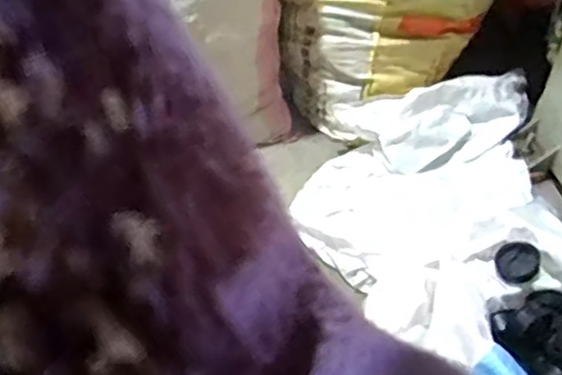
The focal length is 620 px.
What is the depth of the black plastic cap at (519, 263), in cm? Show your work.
Edges: (493, 262), (540, 262)
Actual size ≈ 8.3 cm
Apparent size = 540 − 493 = 47 px
Distance = focal length × actual size / apparent size = 620 × 8.3 / 47 = 109.5 cm
